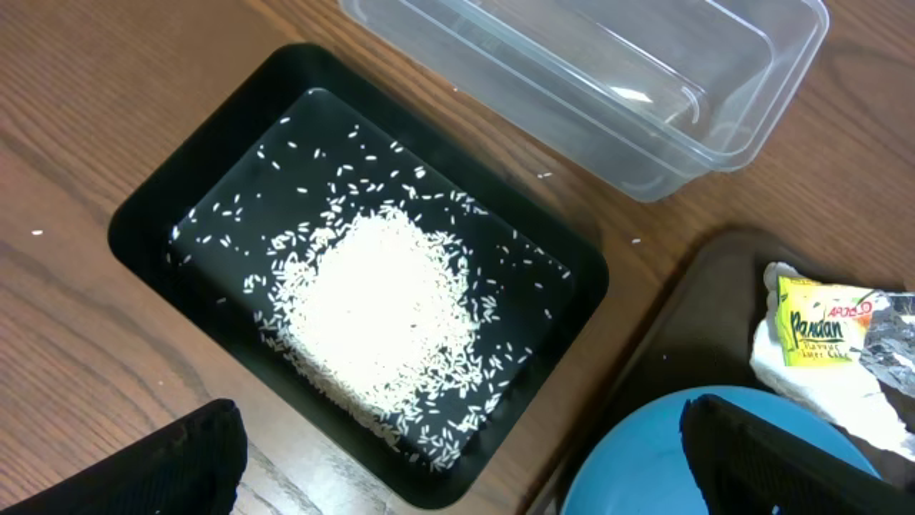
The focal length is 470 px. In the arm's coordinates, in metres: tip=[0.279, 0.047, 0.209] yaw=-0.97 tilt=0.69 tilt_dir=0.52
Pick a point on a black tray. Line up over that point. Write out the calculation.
Black tray: at (303, 85)
Where the gripper would land: (436, 386)
Offset right in the image ≈ -0.102 m
Offset up in the image ≈ 0.213 m
Image right, in the arm's axes = (cos(yaw), sin(yaw)) = (cos(-0.97), sin(-0.97)) = (0.565, -0.825)
Image up, in the arm's axes = (-sin(yaw), cos(yaw)) = (0.825, 0.565)
Move = offset right · image right + offset up · image up = -0.102 · (0.565, -0.825) + 0.213 · (0.825, 0.565) = (0.118, 0.204) m
Target = tip + move = (0.279, 0.047) + (0.118, 0.204) = (0.397, 0.251) m
Distance to move = √(0.118² + 0.204²) = 0.236 m
Lined up before the move (within 0.02 m)? 0.236 ≥ 0.02, so no
